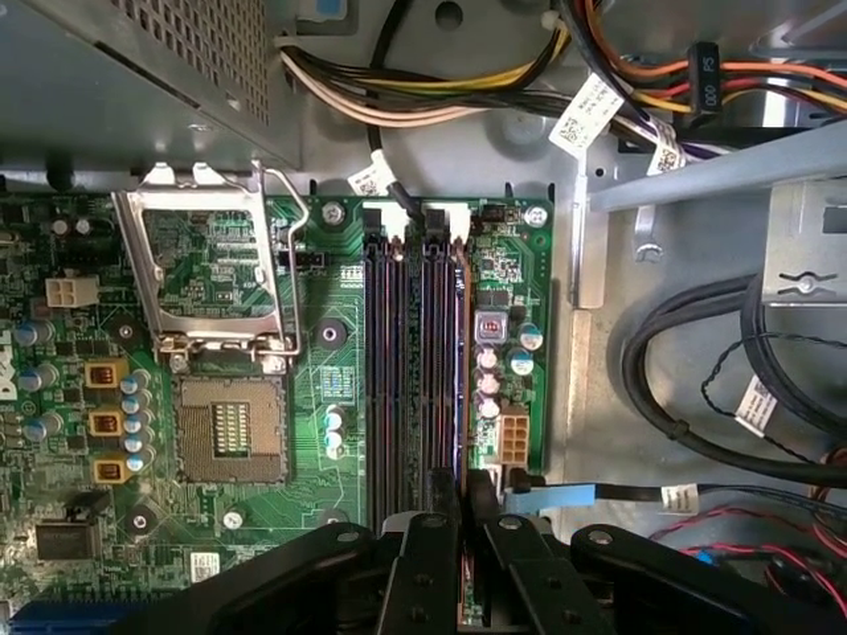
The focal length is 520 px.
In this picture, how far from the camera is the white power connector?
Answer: 7.4 inches
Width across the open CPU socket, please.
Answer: 1.6 inches
